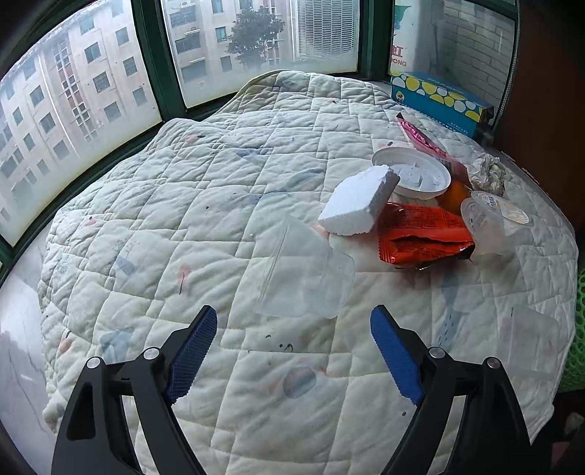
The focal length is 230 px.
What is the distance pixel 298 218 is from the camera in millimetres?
206

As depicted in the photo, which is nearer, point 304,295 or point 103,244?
point 304,295

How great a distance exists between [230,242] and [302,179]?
4.16 inches

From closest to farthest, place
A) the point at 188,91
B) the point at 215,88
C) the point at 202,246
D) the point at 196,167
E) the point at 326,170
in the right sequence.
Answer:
1. the point at 202,246
2. the point at 326,170
3. the point at 196,167
4. the point at 188,91
5. the point at 215,88

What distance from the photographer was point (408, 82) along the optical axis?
33.7 centimetres

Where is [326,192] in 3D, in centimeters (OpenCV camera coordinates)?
(3.5, -5.8, 22.5)

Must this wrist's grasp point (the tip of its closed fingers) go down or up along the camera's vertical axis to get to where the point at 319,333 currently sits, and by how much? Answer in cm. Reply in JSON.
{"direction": "down", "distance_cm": 2.3}

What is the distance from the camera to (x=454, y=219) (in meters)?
0.155

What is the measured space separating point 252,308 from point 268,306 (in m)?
0.012

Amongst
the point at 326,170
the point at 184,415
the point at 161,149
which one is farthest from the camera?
the point at 161,149

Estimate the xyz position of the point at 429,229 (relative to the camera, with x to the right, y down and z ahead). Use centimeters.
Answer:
(11.1, -1.5, 15.8)

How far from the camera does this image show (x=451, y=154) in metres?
0.270

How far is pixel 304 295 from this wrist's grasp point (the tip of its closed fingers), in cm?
3.4

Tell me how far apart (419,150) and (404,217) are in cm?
14.9

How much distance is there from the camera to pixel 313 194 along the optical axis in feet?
0.733

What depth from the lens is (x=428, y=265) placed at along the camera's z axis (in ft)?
0.472

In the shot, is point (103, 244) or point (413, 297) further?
point (103, 244)

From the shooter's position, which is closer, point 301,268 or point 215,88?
point 301,268

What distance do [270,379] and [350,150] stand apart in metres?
0.271

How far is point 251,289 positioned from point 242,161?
0.579 ft

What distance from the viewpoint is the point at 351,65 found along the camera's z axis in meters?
0.532

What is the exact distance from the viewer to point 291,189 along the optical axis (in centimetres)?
23.0

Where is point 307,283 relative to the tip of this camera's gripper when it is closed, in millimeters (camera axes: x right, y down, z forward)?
(12, -8, 38)

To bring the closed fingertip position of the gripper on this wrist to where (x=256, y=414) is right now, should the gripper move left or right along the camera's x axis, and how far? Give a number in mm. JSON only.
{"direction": "left", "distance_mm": 23}

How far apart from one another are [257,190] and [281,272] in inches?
4.07

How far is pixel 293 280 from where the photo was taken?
0.170m

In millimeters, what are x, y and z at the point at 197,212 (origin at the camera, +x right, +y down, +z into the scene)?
(-99, -38, 220)
